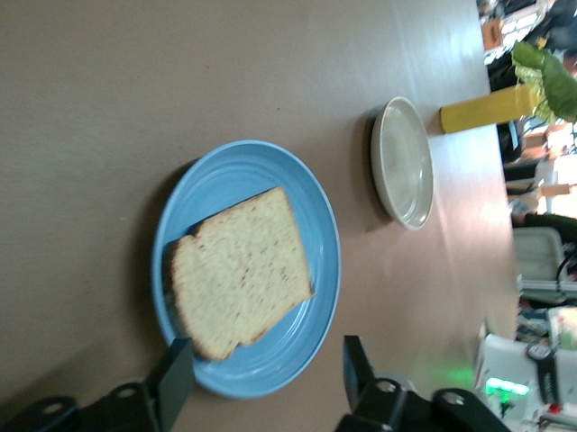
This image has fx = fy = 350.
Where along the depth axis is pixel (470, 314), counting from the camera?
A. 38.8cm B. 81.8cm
B
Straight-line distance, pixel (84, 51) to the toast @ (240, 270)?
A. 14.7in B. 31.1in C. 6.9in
C
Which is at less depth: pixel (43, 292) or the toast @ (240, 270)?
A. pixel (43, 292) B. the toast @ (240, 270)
A
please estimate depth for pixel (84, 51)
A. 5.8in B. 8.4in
B
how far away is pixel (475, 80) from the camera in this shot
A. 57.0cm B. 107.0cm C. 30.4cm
B
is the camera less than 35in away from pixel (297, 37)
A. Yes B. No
A
